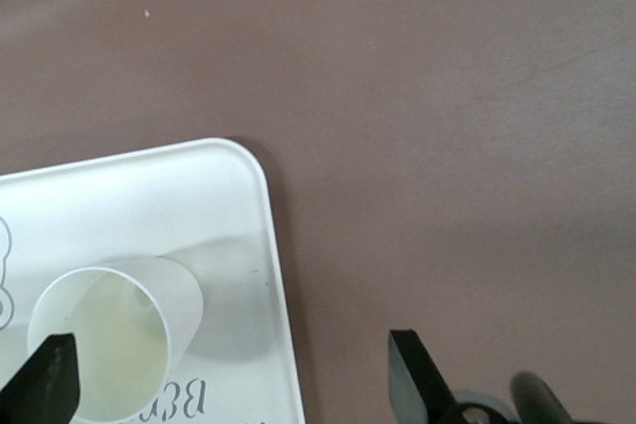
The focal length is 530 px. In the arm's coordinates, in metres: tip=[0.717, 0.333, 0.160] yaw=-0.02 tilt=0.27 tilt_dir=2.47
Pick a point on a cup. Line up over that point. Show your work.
Cup: pixel (132, 312)
Going straight down, the gripper lands at: (304, 257)
Offset right in the picture ≈ -0.109 m
Offset up in the picture ≈ -0.036 m
Picture right, in the arm's axes = (cos(yaw), sin(yaw)) = (cos(-0.02), sin(-0.02)) = (1.000, -0.020)
Picture up, in the arm's axes = (-sin(yaw), cos(yaw)) = (0.020, 1.000)
Move = offset right × picture right + offset up × picture up = -0.109 × (1.000, -0.020) + (-0.036) × (0.020, 1.000) = (-0.110, -0.034) m
Target = tip + move = (0.717, 0.333) + (-0.110, -0.034) = (0.607, 0.299) m
Length of the move = √((-0.110)² + (-0.034)²) = 0.115 m
Lined up before moving (within 0.02 m)? 0.115 ≥ 0.02, so no
